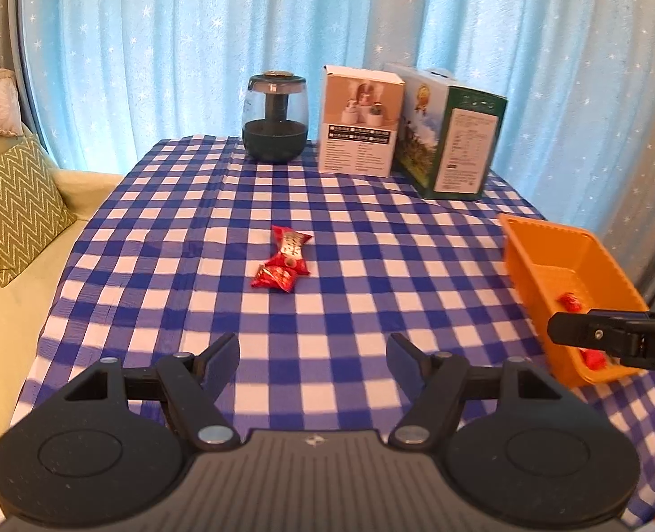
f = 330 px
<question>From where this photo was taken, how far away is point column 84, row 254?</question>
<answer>35.2 cm.</answer>
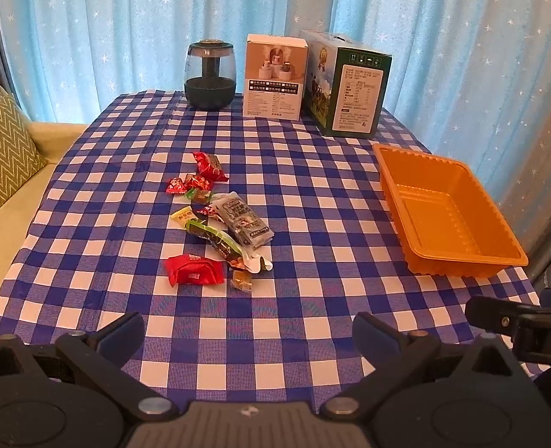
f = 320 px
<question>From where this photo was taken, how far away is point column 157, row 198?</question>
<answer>46.2 cm.</answer>
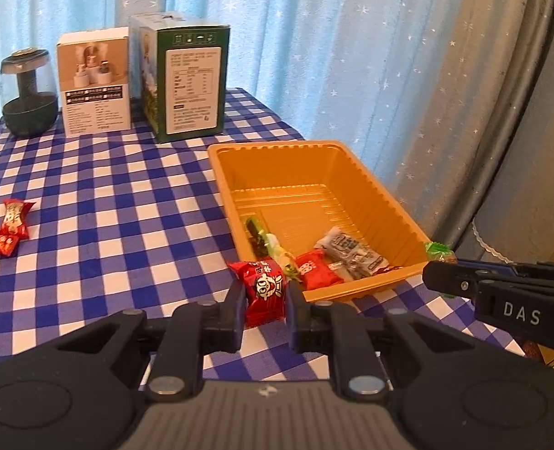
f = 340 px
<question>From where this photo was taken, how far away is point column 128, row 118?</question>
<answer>57.7 cm.</answer>
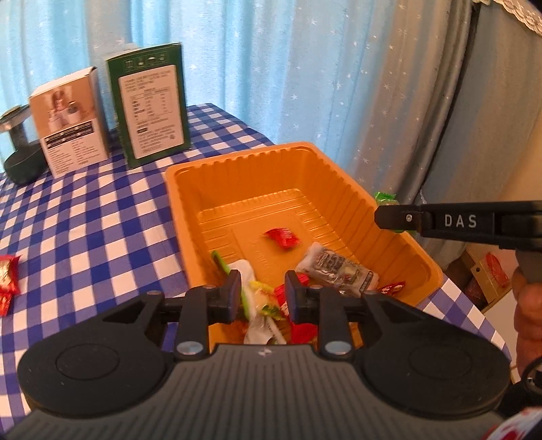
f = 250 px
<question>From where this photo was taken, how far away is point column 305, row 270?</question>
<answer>25.6 cm.</answer>
